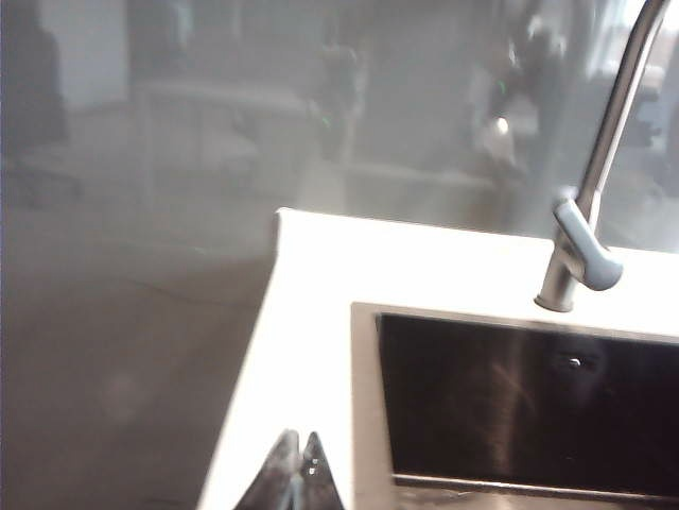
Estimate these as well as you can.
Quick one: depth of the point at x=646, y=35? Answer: 462 mm
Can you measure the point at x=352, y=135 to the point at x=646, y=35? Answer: 315 mm
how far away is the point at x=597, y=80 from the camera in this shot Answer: 567 mm
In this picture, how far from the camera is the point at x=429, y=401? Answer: 515 mm
